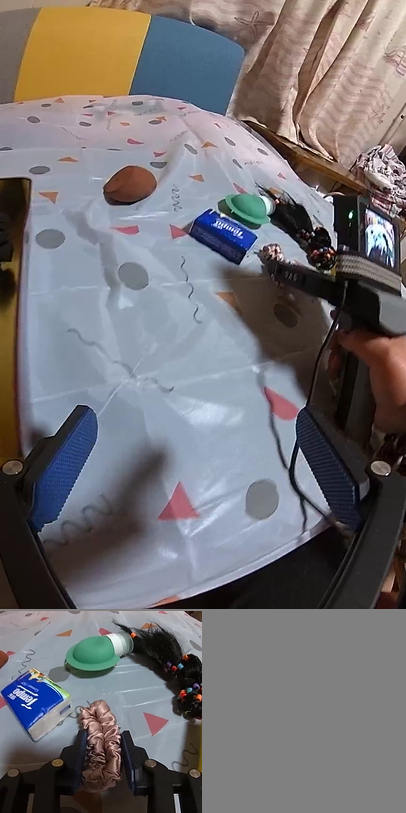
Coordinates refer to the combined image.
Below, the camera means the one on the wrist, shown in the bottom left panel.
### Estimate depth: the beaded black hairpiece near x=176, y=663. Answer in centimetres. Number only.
16.3

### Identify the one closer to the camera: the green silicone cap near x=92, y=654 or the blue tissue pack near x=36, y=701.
blue tissue pack

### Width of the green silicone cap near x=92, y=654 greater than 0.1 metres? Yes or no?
no

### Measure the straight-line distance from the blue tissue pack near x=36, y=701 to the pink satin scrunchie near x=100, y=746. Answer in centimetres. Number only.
7.0

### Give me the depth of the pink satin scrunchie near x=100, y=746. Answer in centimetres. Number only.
10.5

